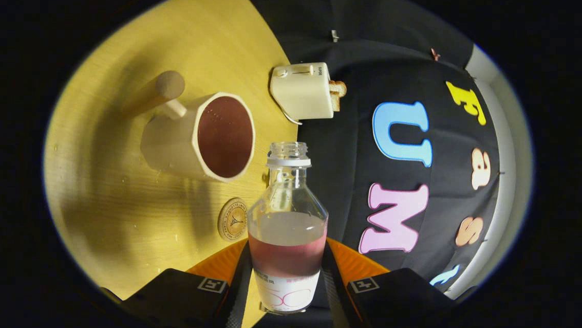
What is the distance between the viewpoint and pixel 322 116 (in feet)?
1.696

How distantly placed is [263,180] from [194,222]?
0.683ft

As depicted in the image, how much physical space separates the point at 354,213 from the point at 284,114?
0.506 meters

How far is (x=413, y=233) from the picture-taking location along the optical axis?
1.759 ft

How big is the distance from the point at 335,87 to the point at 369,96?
1.139 feet

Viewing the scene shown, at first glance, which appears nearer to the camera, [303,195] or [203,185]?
[303,195]

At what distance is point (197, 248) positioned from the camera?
6.94 inches

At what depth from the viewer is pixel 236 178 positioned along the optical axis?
126 millimetres

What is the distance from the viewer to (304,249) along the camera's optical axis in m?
0.091

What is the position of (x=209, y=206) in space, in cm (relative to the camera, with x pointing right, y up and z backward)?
(-11.7, -6.8, -21.4)

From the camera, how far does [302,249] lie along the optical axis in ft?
0.298

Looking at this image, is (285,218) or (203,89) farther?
(203,89)

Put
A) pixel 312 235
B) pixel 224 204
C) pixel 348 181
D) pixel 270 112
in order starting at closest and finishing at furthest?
pixel 312 235 → pixel 224 204 → pixel 270 112 → pixel 348 181

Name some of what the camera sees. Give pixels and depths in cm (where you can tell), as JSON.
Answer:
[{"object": "cream faceted cup", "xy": [199, 134]}, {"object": "counter", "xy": [127, 206]}, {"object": "round coaster", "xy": [232, 219], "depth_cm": 25.4}, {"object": "glass bottle", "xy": [287, 227]}, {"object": "cream toaster", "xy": [302, 91], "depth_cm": 38.4}]

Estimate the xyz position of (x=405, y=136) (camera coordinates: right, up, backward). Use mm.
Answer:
(489, 143, -598)

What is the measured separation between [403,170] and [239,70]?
691 mm

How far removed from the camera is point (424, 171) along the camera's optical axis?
1.832ft

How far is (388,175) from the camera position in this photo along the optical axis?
60.2cm
